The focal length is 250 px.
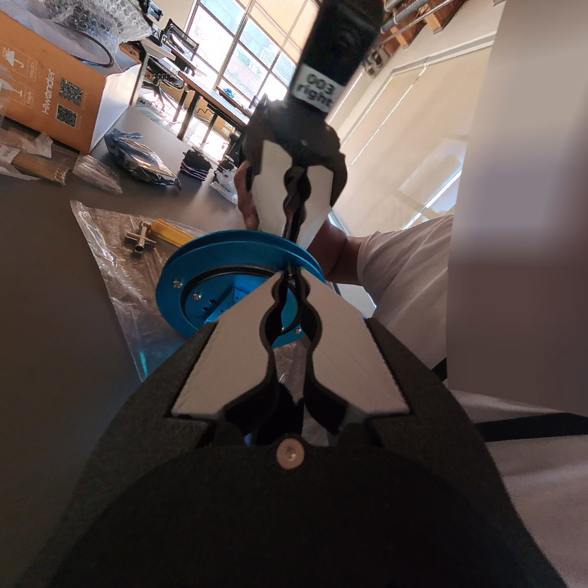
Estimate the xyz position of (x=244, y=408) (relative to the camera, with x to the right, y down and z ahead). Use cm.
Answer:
(-1.3, 3.1, 6.7)

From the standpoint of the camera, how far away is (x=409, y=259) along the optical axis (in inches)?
14.32

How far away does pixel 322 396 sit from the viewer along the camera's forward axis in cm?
7.0

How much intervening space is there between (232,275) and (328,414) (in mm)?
104

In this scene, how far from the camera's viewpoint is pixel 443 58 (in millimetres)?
3189

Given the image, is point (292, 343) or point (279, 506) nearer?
point (279, 506)

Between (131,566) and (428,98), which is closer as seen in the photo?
(131,566)

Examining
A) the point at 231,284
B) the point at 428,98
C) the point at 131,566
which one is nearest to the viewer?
the point at 131,566

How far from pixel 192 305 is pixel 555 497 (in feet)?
1.033

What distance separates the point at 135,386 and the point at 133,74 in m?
0.548

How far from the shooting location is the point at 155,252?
0.250 meters

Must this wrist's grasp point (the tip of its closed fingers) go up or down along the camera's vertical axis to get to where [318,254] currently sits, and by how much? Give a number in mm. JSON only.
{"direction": "up", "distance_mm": 56}

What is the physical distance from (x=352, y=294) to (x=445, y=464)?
256.5 centimetres

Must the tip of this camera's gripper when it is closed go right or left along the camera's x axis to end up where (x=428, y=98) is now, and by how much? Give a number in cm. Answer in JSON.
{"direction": "right", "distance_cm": 173.0}

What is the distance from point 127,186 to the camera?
0.304 metres

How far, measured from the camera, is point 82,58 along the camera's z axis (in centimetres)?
34.5

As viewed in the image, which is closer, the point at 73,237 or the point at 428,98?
the point at 73,237

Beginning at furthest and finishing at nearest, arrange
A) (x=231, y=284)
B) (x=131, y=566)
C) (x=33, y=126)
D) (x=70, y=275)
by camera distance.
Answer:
(x=33, y=126) → (x=70, y=275) → (x=231, y=284) → (x=131, y=566)

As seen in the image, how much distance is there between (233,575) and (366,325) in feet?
0.237

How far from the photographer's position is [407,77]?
12.455ft

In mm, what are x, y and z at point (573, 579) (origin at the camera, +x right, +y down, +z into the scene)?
(192, 197, 170)

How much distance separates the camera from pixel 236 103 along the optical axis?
123.33 inches

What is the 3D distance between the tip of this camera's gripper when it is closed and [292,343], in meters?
0.152

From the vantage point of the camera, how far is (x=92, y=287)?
18.3 centimetres

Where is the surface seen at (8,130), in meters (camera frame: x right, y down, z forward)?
(-0.282, -0.161, 0.244)

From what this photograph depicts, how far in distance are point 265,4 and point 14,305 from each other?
6.489 m

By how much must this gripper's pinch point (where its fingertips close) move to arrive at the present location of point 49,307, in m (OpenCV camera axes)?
(-0.155, 0.023, 0.003)
